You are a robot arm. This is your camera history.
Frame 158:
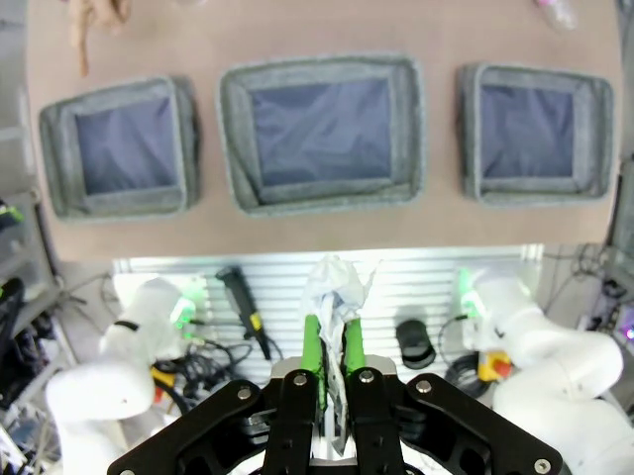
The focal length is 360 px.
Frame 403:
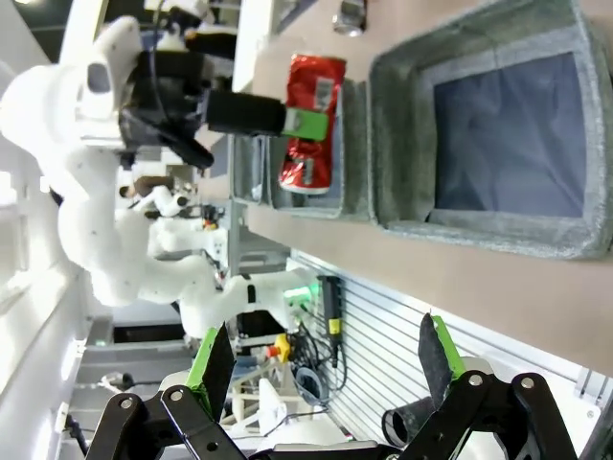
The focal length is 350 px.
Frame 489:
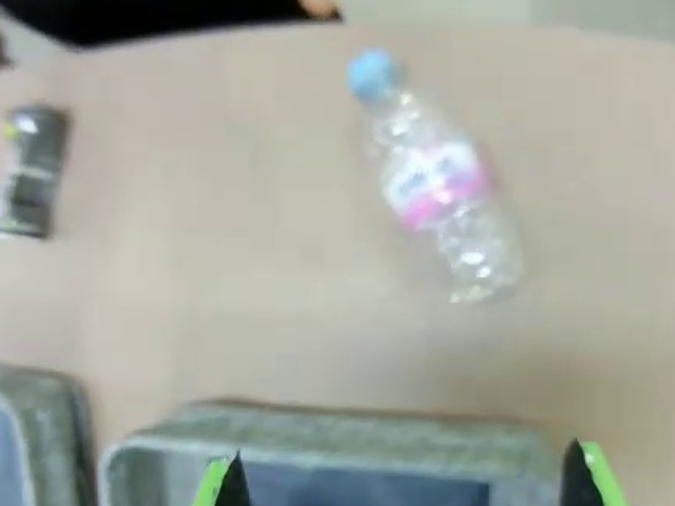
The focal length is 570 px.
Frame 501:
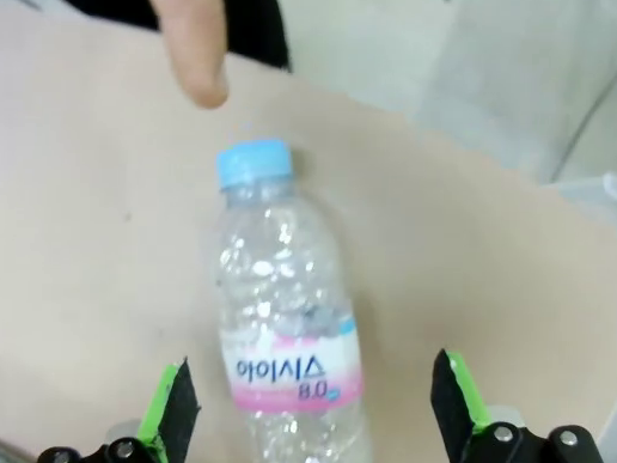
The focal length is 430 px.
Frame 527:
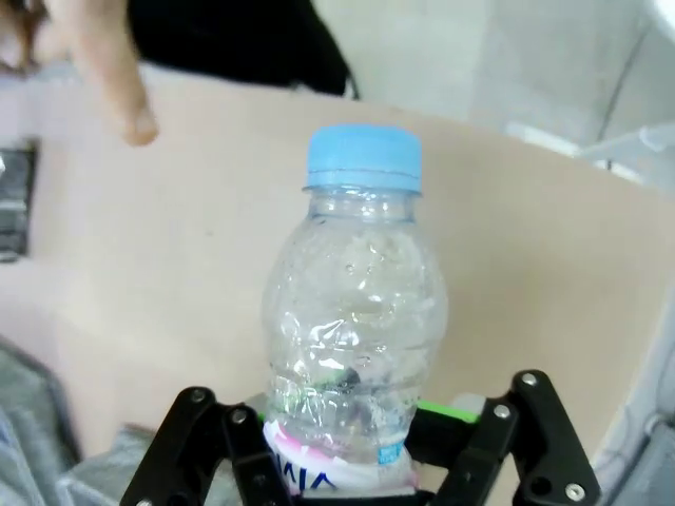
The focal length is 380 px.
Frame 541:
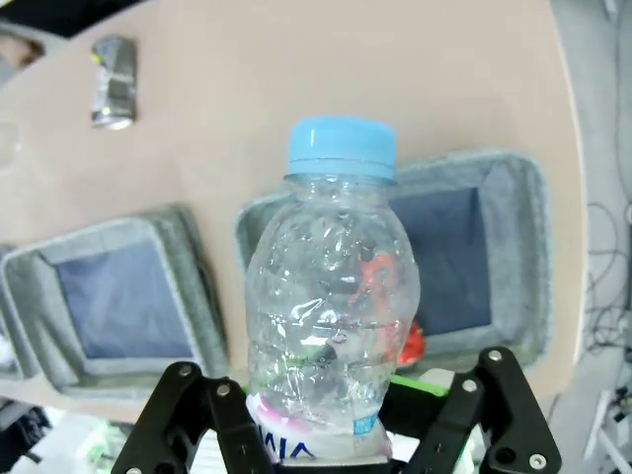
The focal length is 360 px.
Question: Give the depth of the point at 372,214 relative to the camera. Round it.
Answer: 9 cm

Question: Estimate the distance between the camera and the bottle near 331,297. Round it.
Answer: 9 cm

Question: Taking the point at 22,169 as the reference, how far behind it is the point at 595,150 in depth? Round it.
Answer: 66 cm

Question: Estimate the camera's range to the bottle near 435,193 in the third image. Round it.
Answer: 33 cm

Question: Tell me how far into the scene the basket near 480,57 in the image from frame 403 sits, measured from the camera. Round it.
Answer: 32 cm

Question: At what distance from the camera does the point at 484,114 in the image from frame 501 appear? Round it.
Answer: 108 cm

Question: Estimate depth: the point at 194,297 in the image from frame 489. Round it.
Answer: 41 cm

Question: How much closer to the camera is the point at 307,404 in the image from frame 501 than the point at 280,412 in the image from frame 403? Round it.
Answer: 91 cm

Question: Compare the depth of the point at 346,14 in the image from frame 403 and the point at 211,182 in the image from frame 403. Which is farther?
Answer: the point at 211,182 in the image from frame 403

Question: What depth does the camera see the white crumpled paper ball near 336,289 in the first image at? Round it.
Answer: 13 cm

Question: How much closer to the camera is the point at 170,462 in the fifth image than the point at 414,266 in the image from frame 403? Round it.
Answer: 39 cm

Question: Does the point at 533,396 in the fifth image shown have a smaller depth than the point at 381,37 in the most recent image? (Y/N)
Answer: Y

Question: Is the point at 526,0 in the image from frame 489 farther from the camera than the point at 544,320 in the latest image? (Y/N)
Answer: Y

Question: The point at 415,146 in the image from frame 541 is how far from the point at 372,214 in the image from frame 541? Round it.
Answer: 30 cm

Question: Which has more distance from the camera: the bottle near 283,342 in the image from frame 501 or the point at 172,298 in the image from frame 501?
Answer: the point at 172,298 in the image from frame 501

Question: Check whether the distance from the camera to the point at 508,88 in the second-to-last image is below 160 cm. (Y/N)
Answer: Y

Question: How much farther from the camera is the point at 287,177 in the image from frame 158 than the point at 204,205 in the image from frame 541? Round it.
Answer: 18 cm

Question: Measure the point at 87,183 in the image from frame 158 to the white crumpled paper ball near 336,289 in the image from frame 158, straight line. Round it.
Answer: 65 cm

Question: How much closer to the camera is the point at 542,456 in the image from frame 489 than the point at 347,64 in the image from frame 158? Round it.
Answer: 18 cm

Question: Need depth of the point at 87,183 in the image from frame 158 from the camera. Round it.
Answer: 59 cm

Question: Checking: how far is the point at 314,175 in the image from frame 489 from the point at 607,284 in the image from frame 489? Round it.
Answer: 21 cm

